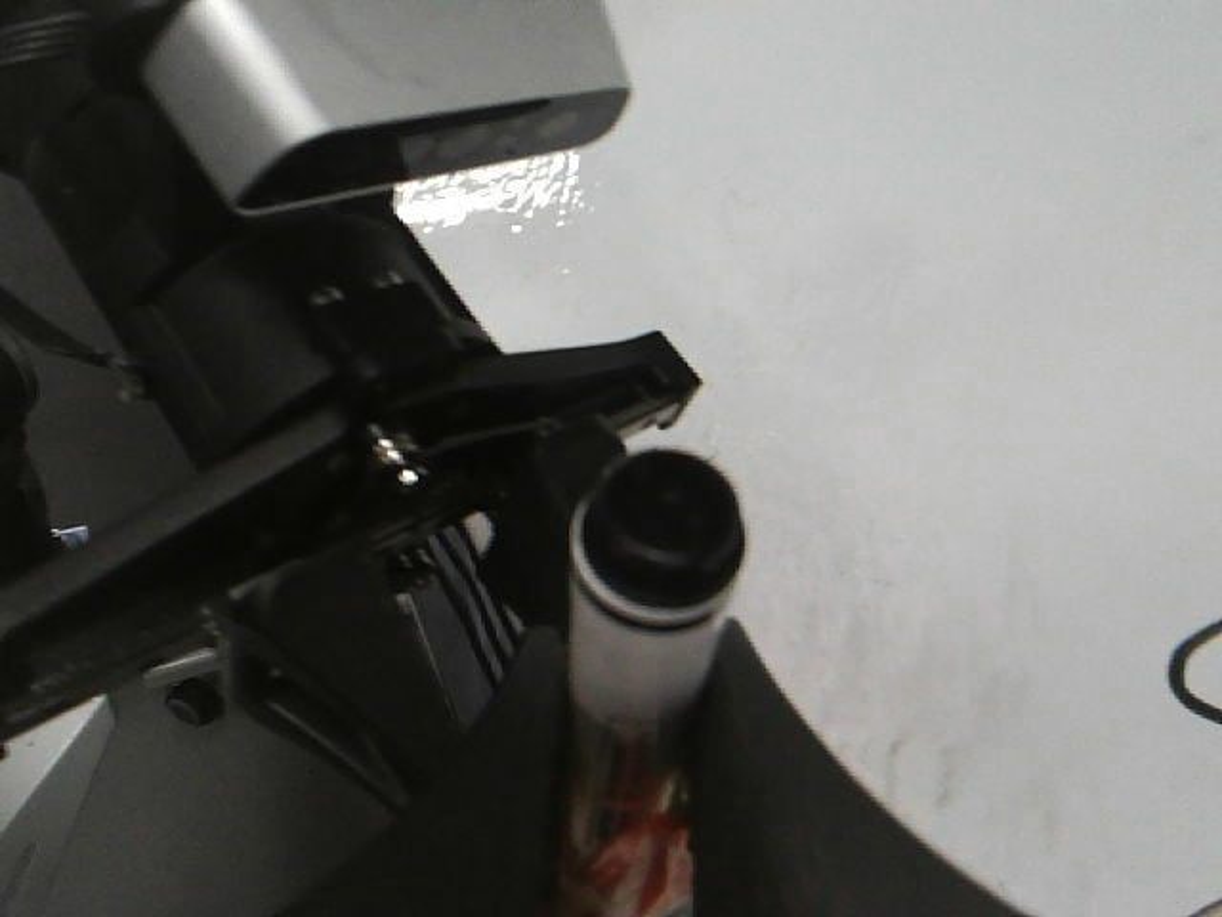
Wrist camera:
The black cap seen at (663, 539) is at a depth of 3.2 in.
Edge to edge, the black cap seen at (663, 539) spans 0.6 in.
